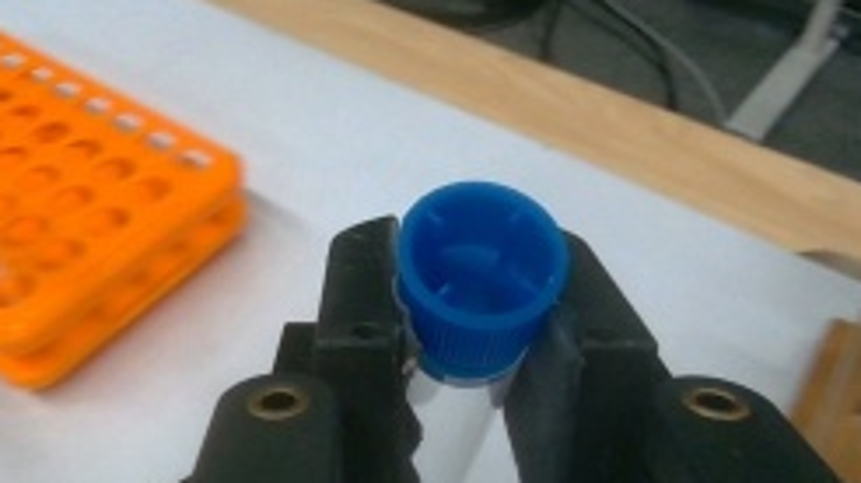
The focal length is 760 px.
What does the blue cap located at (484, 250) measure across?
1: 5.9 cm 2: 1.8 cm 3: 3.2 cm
2

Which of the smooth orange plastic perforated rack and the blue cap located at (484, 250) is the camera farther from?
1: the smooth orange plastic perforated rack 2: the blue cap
1

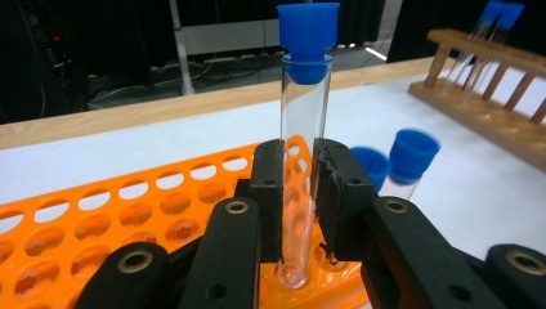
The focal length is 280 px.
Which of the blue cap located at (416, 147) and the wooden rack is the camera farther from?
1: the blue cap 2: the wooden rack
2

